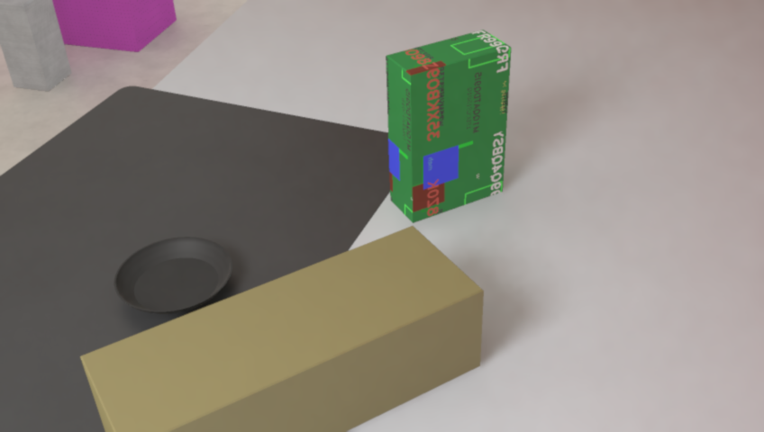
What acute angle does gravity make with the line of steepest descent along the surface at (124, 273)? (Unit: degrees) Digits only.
40
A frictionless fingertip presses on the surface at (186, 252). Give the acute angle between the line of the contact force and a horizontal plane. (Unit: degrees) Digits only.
51
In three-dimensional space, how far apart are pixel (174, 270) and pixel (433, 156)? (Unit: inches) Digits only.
8
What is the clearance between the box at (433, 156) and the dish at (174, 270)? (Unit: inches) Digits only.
5
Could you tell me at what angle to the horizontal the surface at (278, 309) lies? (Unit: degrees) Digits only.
0
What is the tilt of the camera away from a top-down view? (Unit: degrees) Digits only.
54
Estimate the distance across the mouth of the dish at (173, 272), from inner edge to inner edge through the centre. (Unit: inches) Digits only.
3
